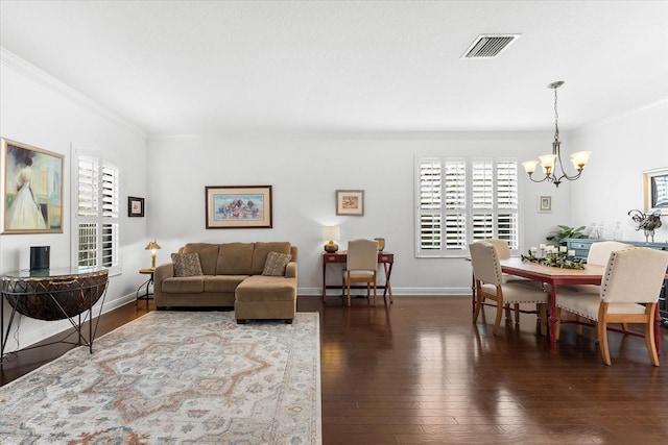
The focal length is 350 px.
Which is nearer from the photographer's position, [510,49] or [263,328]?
[510,49]

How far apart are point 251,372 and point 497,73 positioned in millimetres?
3926

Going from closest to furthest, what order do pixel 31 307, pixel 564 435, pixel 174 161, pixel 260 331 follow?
pixel 564 435 → pixel 31 307 → pixel 260 331 → pixel 174 161

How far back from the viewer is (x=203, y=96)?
4.50m

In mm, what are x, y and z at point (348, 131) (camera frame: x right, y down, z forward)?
(247, -1595, 6176)

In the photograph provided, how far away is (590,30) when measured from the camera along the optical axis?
3002mm

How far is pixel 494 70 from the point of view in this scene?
3791mm

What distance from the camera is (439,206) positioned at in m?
6.27

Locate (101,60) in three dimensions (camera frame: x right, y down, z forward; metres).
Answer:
(-2.33, -1.62, 3.53)

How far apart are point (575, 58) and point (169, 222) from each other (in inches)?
246

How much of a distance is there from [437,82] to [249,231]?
12.8 ft

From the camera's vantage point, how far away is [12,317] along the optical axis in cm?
328

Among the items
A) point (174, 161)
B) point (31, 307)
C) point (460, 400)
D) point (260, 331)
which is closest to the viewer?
point (460, 400)

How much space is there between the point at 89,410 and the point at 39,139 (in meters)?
3.06

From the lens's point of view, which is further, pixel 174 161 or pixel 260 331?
pixel 174 161

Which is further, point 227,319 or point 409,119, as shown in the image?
point 409,119

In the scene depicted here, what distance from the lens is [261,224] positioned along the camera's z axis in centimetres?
627

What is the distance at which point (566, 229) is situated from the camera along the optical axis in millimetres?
6004

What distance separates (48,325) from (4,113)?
2252mm

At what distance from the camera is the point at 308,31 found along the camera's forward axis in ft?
9.91

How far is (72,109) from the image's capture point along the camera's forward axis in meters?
4.36

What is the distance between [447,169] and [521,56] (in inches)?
115

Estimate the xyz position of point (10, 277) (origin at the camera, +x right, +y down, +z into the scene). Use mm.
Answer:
(-2805, 480, 3053)
